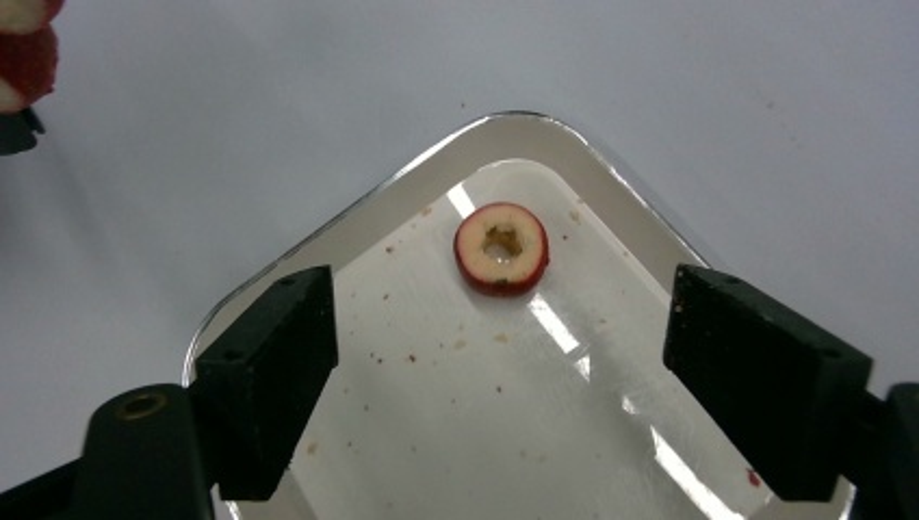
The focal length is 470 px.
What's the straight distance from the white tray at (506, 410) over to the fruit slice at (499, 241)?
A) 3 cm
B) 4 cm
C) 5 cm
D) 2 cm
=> C
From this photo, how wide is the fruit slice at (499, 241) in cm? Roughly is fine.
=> 3 cm.
